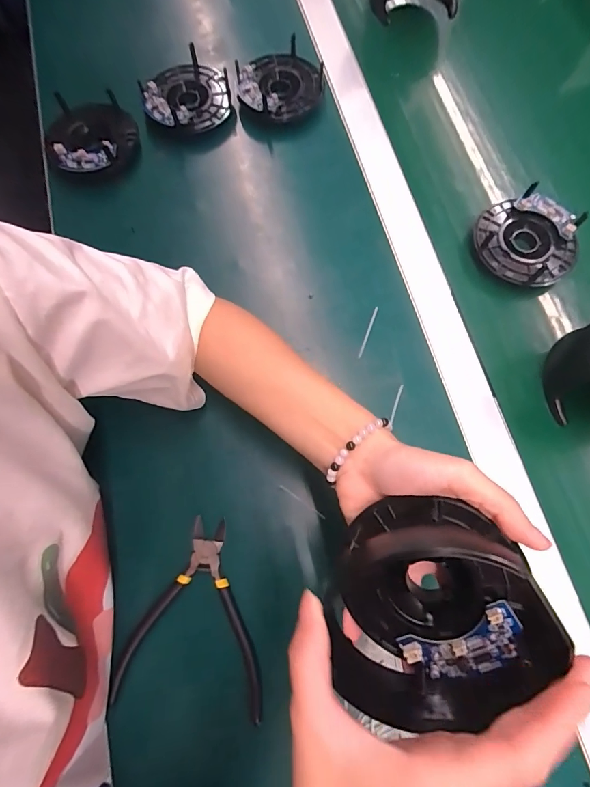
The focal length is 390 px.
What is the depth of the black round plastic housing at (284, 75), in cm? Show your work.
Endpoints: (293, 33), (293, 122)
Actual size: about 10.2 cm
Size in pixels = 122 - 33 = 89 px
Depth = focal length * actual size / size in pixels = 390 * 10.2 / 89 = 44.7 cm
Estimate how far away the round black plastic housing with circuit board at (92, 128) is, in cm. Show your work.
Endpoints: (44, 134), (139, 134)
Actual size: about 10.5 cm
Size in pixels = 139 - 44 = 95 px
Depth = focal length * actual size / size in pixels = 390 * 10.5 / 95 = 43.1 cm
